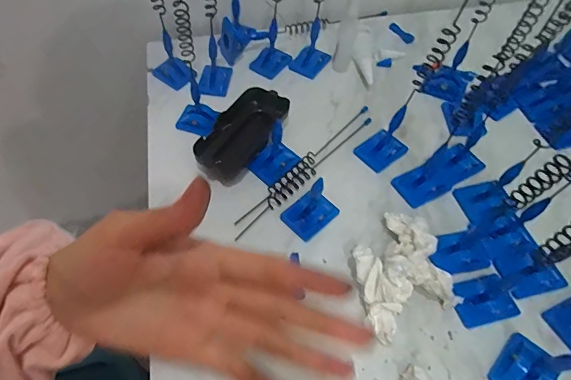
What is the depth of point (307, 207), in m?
0.331
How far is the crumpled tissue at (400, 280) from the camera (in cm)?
30.4
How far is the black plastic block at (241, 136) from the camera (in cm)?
39.0
